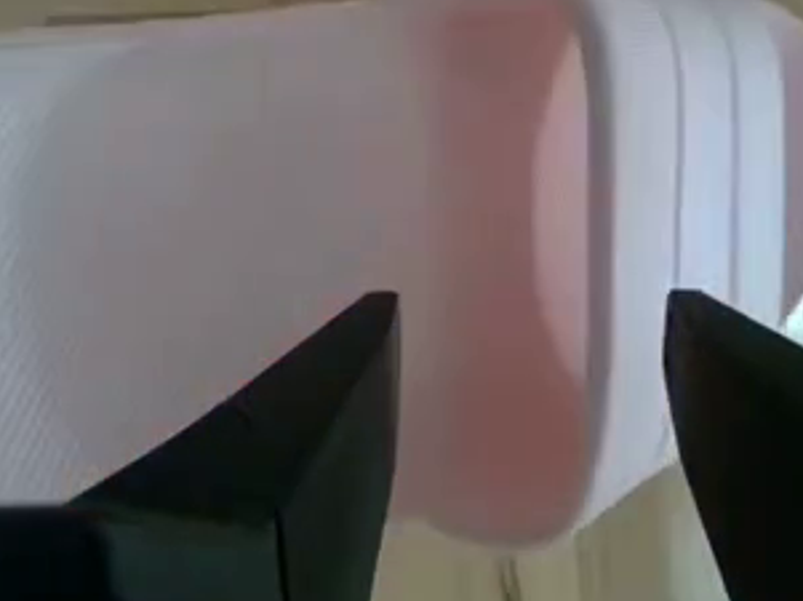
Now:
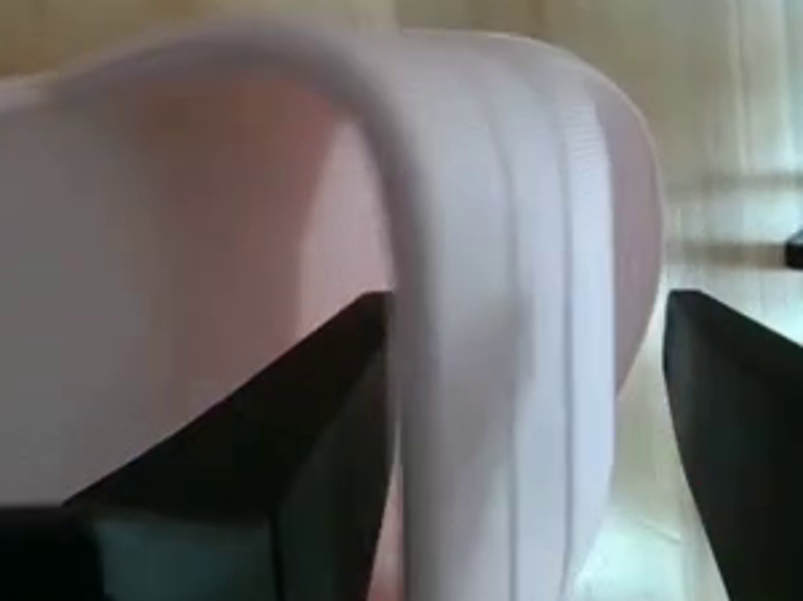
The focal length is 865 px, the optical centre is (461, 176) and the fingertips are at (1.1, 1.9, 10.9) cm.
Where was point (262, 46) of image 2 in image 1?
out of view
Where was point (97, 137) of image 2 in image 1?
[397, 52]
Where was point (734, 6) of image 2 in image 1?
out of view
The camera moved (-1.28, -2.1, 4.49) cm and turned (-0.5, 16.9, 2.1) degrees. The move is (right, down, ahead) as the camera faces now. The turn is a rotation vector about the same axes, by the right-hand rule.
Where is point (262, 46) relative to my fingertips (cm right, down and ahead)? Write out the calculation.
In image 1: out of view, so can't triangulate
Depth by eye ≈ 10.3 cm
Right of the camera = (x − centre x) × depth / focal length = (262 − 461) × 10.3 / 865 = -2.4 cm
Down from the camera = (y − centre y) × depth / focal length = (46 − 176) × 10.3 / 865 = -1.5 cm
From the fingertips = (right, down, depth) − fingertips = (-2.4, -1.5, 10.3) − (1.1, 1.9, 10.9) = (-3.5, -3.4, -0.6) cm
If I closed now, would that point be between the fingertips? no
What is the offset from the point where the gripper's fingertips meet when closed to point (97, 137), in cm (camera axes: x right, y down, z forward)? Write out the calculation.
In image 1: (397, 52)
Lens distortion: small
With the camera's turn undone = (397, 52) rotated by (0.5, -16.9, -2.1) degrees = (121, 43)
Parallax in y = 43 − 137 = -94 px
Pixels from centre = 43 − 176 = -133 px
Depth = (focal length × move down − pixels from centre × move ahead) / parallax = (865 × (-2.1) − (-133) × 4.49) / (-94) = (-1816.5 − (-597.17)) / (-94) = -1219.33 / (-94) = 13.0 cm
Right of the camera = (x − centre x) × depth / focal length = (97 − 461) × 13.0 / 865 = -5.5 cm
Down from the camera = (y − centre y) × depth / focal length = (137 − 176) × 13.0 / 865 = -0.6 cm
From the fingertips = (right, down, depth) − fingertips = (-5.5, -0.6, 13.0) − (1.1, 1.9, 10.9) = (-6.6, -2.5, 2.1) cm
If I closed now, would that point be between the fingertips? no
